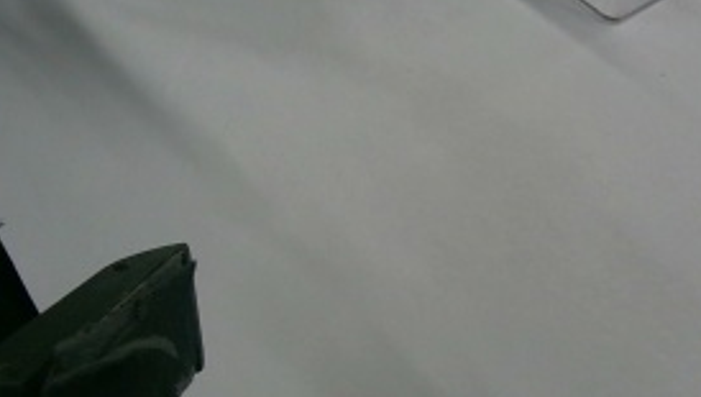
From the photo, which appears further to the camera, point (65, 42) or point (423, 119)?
point (65, 42)

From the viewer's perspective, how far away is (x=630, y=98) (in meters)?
0.23

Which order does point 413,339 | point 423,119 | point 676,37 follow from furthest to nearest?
point 676,37
point 423,119
point 413,339

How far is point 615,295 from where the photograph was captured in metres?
0.18

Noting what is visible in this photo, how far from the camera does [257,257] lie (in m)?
0.20

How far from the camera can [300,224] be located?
0.20 m

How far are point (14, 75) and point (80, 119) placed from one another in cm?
3.9

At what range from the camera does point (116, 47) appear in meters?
0.26

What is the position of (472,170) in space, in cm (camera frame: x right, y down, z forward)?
(4.8, -1.1, 21.5)

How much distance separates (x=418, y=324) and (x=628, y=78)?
0.496 feet

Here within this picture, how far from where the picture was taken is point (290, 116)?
0.23 m

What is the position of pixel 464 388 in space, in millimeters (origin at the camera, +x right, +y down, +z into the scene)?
(36, 60, 169)

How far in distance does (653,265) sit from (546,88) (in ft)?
0.30

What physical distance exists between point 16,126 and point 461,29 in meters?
0.19

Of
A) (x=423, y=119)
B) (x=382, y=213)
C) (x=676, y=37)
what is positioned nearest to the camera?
(x=382, y=213)

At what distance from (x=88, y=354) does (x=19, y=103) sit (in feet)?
0.69

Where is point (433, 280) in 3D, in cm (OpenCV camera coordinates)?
(2.9, 2.9, 19.0)

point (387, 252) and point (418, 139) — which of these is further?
point (418, 139)

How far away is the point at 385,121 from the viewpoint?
23.0 cm

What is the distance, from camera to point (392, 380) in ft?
0.56

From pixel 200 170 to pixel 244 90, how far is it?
0.04 m

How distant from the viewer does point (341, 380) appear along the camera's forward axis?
0.17m
